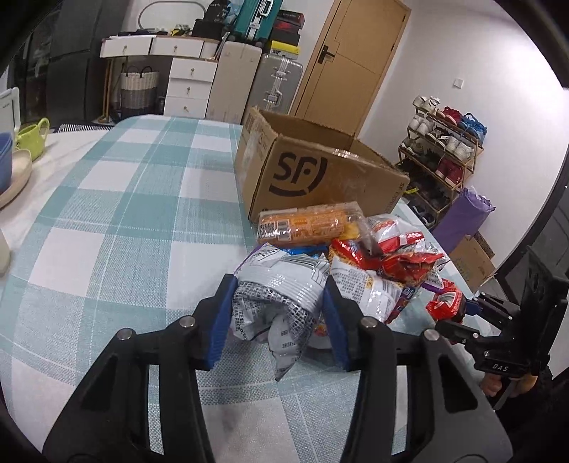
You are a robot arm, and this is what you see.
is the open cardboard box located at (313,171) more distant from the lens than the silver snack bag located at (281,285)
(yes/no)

Yes

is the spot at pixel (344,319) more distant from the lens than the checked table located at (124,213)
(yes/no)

No

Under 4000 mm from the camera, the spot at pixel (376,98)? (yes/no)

Yes

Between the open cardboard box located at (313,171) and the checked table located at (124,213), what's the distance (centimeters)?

26.6 cm

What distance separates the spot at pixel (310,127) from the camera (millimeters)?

420 mm

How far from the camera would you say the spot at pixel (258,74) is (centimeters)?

161.1 cm

